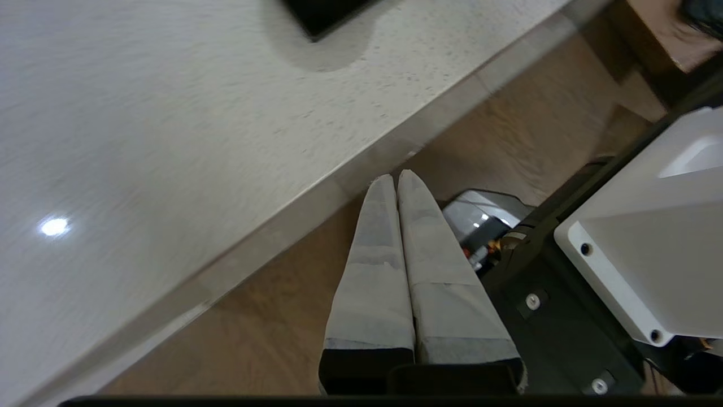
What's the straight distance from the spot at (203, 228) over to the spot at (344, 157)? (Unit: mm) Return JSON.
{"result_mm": 129}
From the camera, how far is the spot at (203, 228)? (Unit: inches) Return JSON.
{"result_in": 11.6}
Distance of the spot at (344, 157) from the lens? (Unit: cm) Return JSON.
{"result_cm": 31.7}
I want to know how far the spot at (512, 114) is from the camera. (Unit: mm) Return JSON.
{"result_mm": 1199}
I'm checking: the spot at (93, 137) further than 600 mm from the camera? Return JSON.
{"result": false}
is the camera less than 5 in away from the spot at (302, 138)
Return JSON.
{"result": false}
